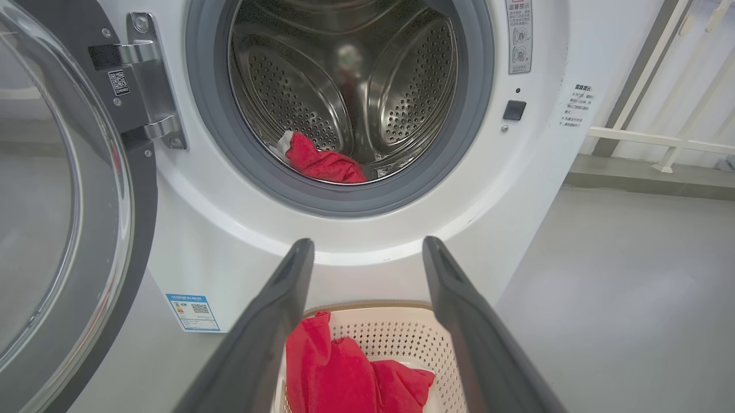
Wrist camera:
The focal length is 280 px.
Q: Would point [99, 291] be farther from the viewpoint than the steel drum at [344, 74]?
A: no
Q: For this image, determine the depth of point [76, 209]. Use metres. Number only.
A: 0.209
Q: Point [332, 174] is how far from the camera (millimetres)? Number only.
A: 443
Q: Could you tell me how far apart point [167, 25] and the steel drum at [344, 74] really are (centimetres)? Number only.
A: 35.7
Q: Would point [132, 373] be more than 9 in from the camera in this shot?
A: yes
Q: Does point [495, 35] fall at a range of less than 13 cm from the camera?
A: no
